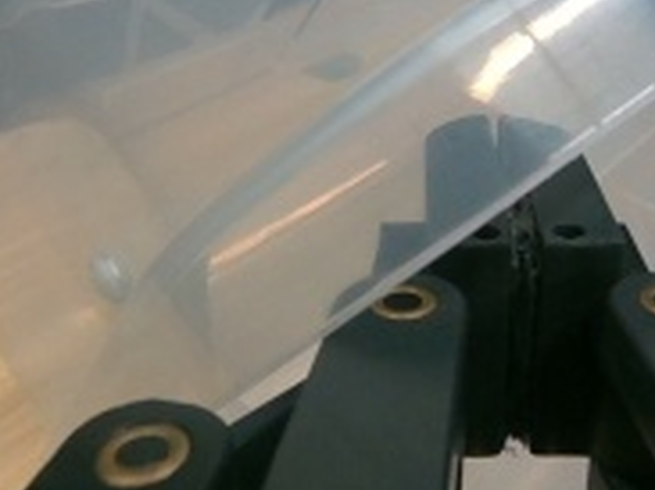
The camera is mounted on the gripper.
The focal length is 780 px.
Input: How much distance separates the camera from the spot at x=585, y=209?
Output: 8.8 cm.
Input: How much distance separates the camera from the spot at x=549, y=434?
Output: 9.0 cm.
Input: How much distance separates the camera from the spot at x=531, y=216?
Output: 9.0 cm.
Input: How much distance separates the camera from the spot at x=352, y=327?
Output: 7.7 cm.
